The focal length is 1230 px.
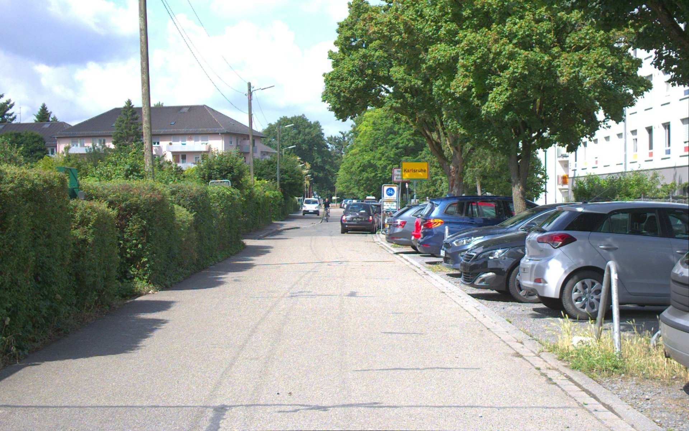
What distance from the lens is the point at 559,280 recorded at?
15133mm

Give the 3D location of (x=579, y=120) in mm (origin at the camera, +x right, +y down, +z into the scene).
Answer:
(5167, -1952, 26831)

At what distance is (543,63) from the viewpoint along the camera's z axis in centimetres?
2355

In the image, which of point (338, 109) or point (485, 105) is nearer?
point (485, 105)

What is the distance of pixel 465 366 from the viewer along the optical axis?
1120cm

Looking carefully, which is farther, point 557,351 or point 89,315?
point 89,315

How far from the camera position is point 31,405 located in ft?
29.3

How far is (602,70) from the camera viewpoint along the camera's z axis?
77.4 ft

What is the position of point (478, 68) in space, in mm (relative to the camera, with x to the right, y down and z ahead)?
(2685, -2785, 24211)

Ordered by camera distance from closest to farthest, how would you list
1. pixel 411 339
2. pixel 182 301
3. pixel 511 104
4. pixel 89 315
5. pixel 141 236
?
pixel 411 339
pixel 89 315
pixel 182 301
pixel 141 236
pixel 511 104

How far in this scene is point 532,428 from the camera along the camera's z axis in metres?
8.21

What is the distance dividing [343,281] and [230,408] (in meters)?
13.9

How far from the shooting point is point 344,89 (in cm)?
3913

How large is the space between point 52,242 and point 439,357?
13.2ft

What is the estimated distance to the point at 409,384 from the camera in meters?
10.2

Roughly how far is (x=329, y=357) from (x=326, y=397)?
223cm

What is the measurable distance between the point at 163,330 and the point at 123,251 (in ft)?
9.21

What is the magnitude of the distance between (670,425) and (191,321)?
25.6ft

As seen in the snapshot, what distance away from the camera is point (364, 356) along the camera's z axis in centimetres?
1189

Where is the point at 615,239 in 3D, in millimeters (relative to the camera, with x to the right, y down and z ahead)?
(3396, 349, 15274)

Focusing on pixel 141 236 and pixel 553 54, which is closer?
pixel 141 236

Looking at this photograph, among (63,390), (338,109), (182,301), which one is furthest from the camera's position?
(338,109)

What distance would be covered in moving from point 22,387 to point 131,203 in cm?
977
